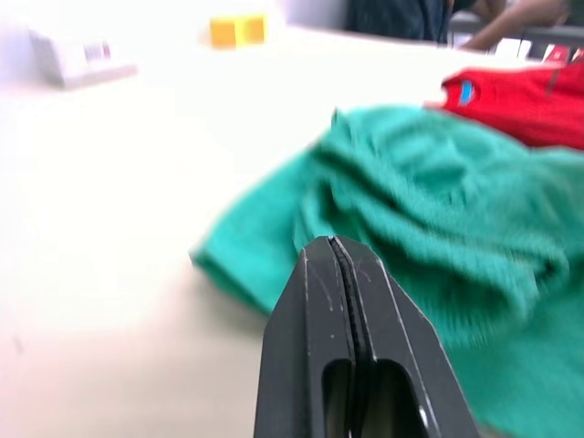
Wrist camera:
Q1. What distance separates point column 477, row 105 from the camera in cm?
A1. 34.7 centimeters

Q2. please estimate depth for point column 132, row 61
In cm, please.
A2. 52.7 centimeters

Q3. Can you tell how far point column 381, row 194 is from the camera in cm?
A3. 17.2 centimeters

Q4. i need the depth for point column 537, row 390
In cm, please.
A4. 12.0 centimeters

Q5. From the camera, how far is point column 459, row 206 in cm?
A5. 16.5 centimeters

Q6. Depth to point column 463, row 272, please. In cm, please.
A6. 12.9 centimeters

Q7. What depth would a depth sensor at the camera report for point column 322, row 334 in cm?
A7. 6.0 centimeters

